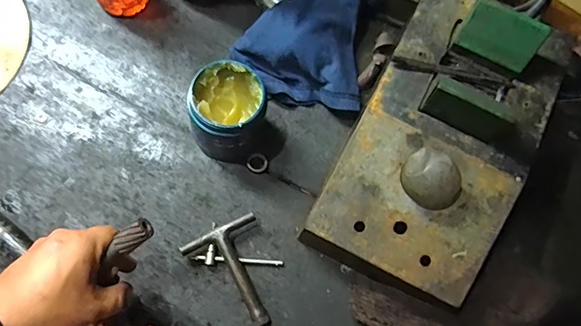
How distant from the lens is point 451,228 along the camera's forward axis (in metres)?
0.489

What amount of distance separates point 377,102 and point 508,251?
263mm

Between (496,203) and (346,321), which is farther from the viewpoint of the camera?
(346,321)

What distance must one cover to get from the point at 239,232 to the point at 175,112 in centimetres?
18.6

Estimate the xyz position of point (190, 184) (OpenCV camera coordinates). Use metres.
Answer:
(-0.130, 0.029, 0.569)

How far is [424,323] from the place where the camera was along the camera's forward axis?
52.6 centimetres

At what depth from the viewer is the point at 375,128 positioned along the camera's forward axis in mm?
498

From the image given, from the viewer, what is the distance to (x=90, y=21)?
620mm

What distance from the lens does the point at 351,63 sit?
0.612 metres

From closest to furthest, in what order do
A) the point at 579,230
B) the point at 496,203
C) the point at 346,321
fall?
the point at 496,203 < the point at 346,321 < the point at 579,230

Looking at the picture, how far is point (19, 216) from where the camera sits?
1.755ft

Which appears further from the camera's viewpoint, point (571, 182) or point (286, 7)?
point (571, 182)

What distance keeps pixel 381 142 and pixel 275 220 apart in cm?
16.6

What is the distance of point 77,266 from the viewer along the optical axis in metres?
0.375

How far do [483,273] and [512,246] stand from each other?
0.253 feet

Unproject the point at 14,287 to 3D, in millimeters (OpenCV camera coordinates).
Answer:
(-231, 105, 353)

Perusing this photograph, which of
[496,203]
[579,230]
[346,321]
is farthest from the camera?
[579,230]

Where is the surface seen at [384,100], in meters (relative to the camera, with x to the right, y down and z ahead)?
(0.101, -0.067, 0.503)

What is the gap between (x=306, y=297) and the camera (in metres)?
0.541

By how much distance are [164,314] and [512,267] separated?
422 mm

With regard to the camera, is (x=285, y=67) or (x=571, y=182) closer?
(x=285, y=67)

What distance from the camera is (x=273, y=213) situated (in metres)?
0.570

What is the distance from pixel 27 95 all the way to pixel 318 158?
400mm
